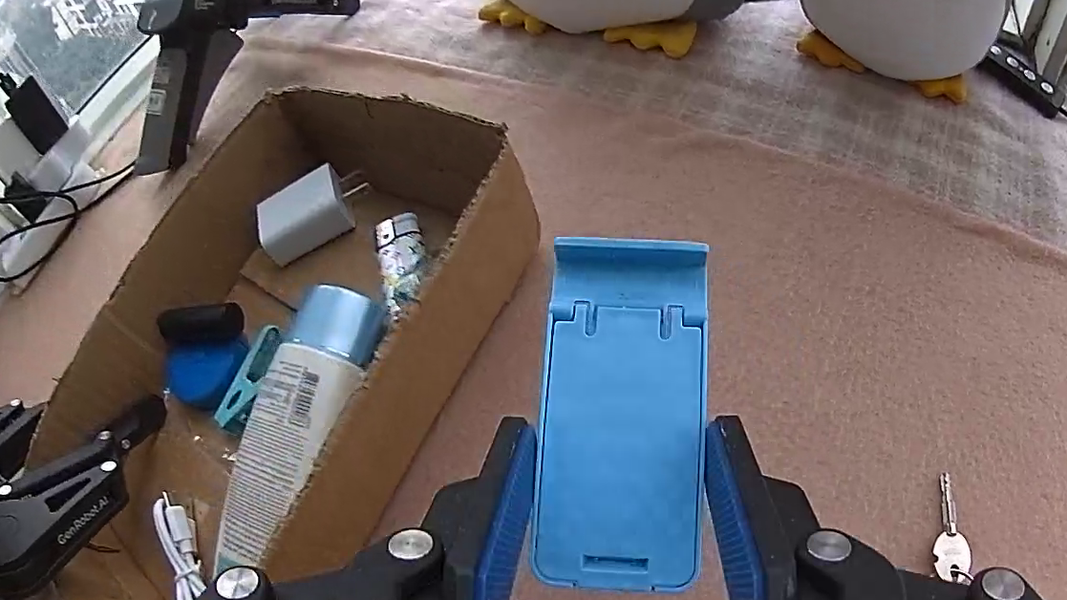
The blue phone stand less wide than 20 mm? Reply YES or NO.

NO

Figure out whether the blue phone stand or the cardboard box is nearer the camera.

blue phone stand

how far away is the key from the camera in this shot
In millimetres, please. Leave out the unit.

176

